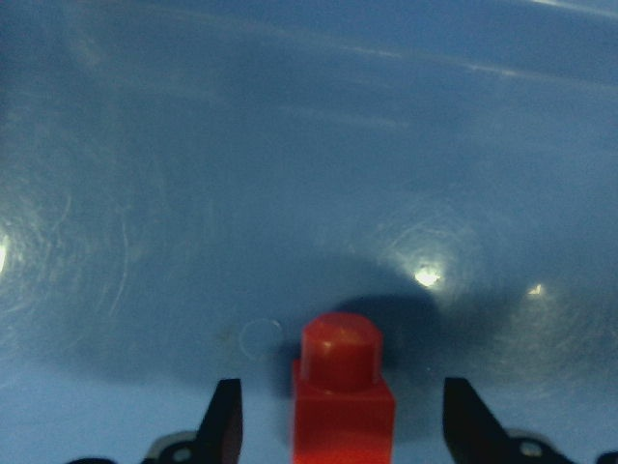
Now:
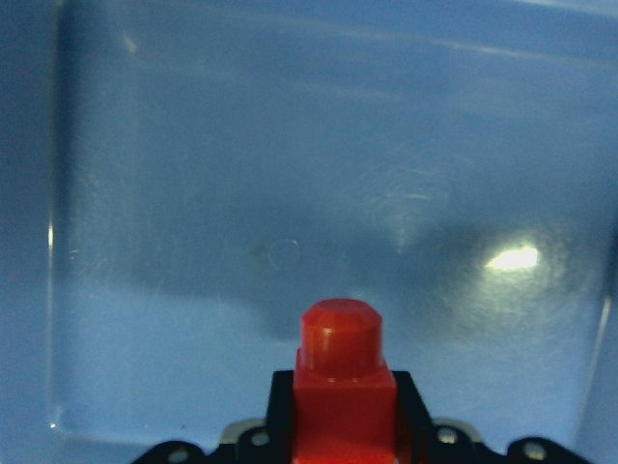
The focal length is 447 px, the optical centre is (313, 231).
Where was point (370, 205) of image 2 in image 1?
[380, 272]
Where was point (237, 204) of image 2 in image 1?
[197, 268]
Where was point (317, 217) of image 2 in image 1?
[307, 288]
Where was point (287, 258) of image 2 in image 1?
[265, 342]
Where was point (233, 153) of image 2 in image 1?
[192, 198]
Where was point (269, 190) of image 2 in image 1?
[243, 251]
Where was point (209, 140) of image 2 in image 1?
[159, 180]
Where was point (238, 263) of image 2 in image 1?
[198, 348]
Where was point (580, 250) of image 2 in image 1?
out of view
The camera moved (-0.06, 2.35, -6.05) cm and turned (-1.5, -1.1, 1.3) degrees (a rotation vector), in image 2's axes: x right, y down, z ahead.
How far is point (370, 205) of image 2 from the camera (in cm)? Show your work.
In image 1: (380, 272)
Lens distortion: small
Without the rotation = (380, 272) rotated by (1.5, 1.1, -1.3) degrees = (389, 259)
Shift in y = 259 − 205 = 54 px
Pixels from centre = 259 − 231 = 28 px
Depth = (focal length × move down − pixels from centre × move ahead) ÷ shift = (447 × 2.35 − 28 × (-6.05)) ÷ 54 = (1050.45 − (-169.4)) ÷ 54 = 1219.85 ÷ 54 = 22.6 cm
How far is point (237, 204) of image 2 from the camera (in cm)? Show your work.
In image 1: (197, 268)
Lens distortion: small
Without the rotation = (197, 268) rotated by (1.5, 1.1, -1.3) degrees = (207, 259)
Shift in y = 259 − 204 = 55 px
Pixels from centre = 259 − 231 = 28 px
Depth = (focal length × move down − pixels from centre × move ahead) ÷ shift = (447 × 2.35 − 28 × (-6.05)) ÷ 55 = (1050.45 − (-169.4)) ÷ 55 = 1219.85 ÷ 55 = 22.2 cm
